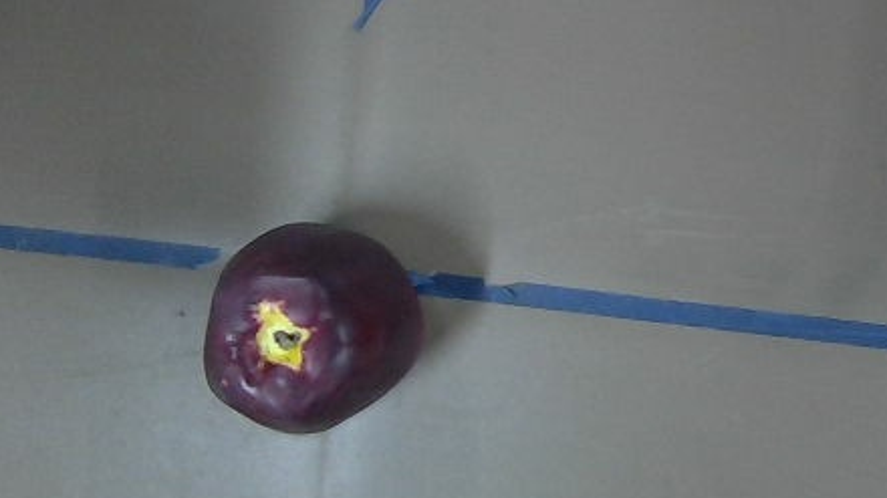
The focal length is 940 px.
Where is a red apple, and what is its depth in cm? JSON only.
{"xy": [317, 313], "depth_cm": 31.7}
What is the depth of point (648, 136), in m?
0.37
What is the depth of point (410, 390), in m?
0.39
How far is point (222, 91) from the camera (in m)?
0.38
